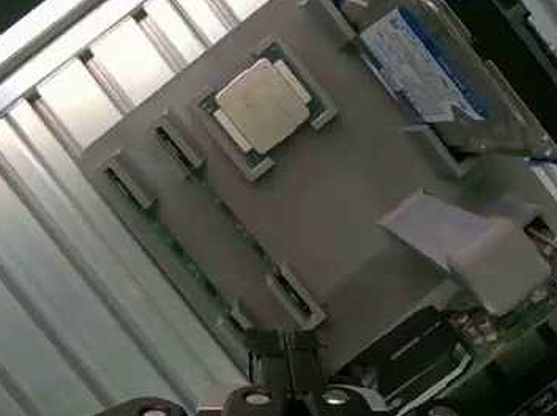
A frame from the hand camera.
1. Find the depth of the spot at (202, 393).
About 0.388 m
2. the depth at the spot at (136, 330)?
About 0.381 m
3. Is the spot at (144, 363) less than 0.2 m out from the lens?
Nope
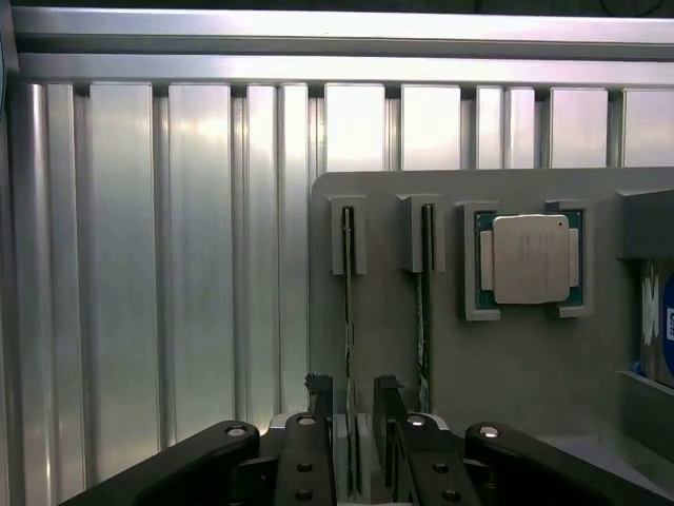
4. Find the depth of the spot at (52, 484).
About 0.218 m
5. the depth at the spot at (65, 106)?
About 0.209 m
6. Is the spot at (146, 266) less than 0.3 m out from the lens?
Yep
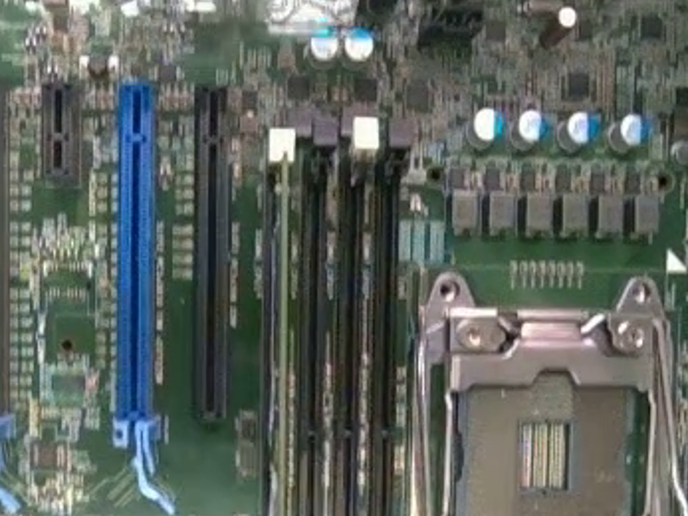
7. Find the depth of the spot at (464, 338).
About 0.220 m
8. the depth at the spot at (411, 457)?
About 0.222 m
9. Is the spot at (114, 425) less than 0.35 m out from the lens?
Yep
